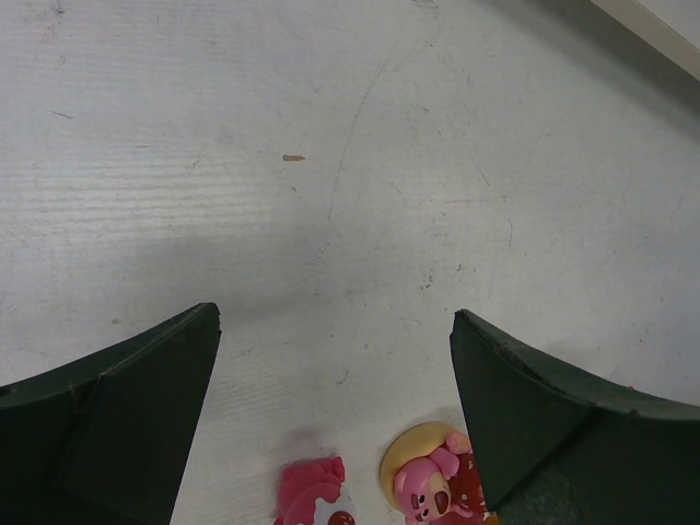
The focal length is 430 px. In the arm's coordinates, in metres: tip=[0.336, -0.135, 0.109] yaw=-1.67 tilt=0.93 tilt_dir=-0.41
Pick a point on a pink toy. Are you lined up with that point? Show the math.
Pink toy: at (312, 497)
Where the gripper would land, going straight down: (275, 294)
Gap right in the picture ≈ 0.011 m
Gap up in the picture ≈ -0.097 m
Picture right, in the arm's axes = (cos(yaw), sin(yaw)) = (cos(-1.67), sin(-1.67)) = (-0.099, -0.995)
Picture up, in the arm's axes = (-sin(yaw), cos(yaw)) = (0.995, -0.099)
Move = gap right × picture right + gap up × picture up = 0.011 × (-0.099, -0.995) + (-0.097) × (0.995, -0.099) = (-0.098, -0.001) m
New position = tip + move = (0.336, -0.135) + (-0.098, -0.001) = (0.238, -0.136) m
Length of the move = √((-0.098)² + (-0.001)²) = 0.098 m
Lined up (within 0.02 m)? 0.098 ≥ 0.02, so no
